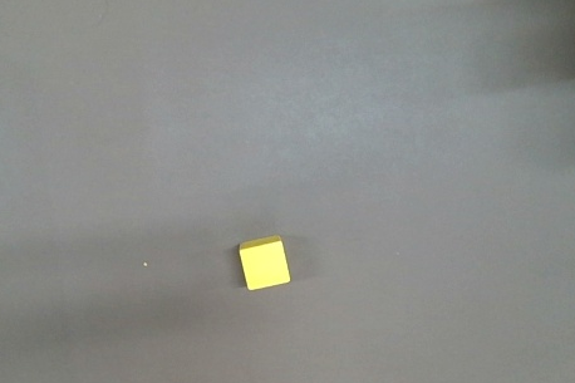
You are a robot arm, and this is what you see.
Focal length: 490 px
Tell me the width of the block in the real world. Give it in centimetres. Round it.
I'd say 5 cm.
Checking: how far is the block from my camera right now? Give it in centimetres. Round it.
Roughly 56 cm from the viewpoint.
